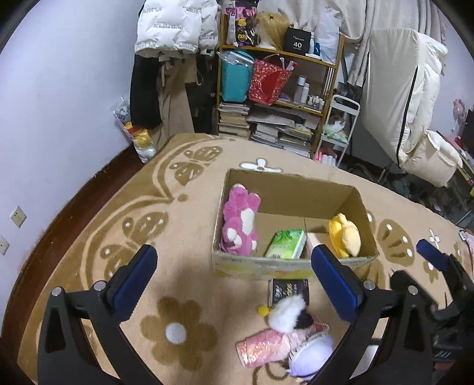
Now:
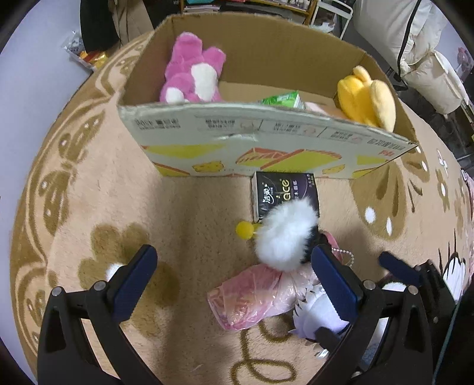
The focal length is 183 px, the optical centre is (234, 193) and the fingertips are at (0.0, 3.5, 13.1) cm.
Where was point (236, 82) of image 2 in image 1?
[264, 212]
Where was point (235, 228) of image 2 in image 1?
[258, 309]
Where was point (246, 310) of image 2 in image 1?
[260, 355]
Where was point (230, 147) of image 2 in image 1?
[261, 269]
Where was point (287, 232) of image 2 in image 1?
[287, 313]
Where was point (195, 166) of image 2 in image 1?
[238, 274]
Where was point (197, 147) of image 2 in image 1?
[243, 268]
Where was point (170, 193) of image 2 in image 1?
[219, 285]
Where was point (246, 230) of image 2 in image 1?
[264, 311]
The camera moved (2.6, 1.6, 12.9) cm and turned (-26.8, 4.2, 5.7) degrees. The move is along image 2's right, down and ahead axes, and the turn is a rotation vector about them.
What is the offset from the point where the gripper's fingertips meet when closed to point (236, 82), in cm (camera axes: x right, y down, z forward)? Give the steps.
In image 1: (264, 212)
Lens distortion: too large to triangulate
Depth by eye ≈ 21.9 cm
Right of the camera ≈ 0.3 cm
Down from the camera ≈ -15.2 cm
From the fingertips = (right, down, depth) - fingertips = (0.3, -15.2, 21.9) - (0.0, 3.5, 13.1) = (0.3, -18.7, 8.8) cm
Between the fingers? no
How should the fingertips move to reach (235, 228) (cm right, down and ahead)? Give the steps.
In image 1: (258, 309)
Lens distortion: too large to triangulate
Depth by eye ≈ 15.7 cm
Right of the camera = (x - centre x) * depth / focal length = (235 - 234) * 15.7 / 183 = 0.1 cm
Down from the camera = (y - centre y) * depth / focal length = (228 - 193) * 15.7 / 183 = 3.0 cm
From the fingertips = (right, down, depth) - fingertips = (0.1, 3.0, 15.7) - (0.0, 3.5, 13.1) = (0.1, -0.5, 2.6) cm
Between the fingers? no
